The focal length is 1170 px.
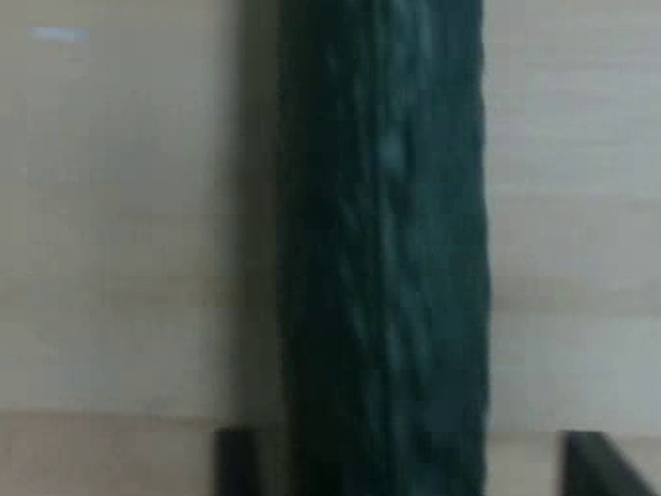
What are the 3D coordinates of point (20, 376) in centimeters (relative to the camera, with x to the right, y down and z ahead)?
(-6.3, 2.6, 23.4)

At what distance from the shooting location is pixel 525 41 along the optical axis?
25.5 centimetres

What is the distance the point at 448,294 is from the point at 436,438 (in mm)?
24

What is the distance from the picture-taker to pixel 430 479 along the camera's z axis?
0.185 m

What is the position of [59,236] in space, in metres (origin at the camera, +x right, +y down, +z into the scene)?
(-0.056, -0.002, 0.240)

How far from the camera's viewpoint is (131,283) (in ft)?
0.785

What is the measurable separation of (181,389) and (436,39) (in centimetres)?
8.6

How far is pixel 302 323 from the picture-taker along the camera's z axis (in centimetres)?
19.8

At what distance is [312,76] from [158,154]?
0.173ft

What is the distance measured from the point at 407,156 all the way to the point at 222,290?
0.061 m

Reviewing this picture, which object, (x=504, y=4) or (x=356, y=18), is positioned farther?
(x=504, y=4)

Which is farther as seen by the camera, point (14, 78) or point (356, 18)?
point (14, 78)

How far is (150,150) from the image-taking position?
24.5 cm

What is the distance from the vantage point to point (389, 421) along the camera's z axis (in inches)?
7.34

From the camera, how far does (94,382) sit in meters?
0.235

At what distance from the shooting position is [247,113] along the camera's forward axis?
0.248 meters
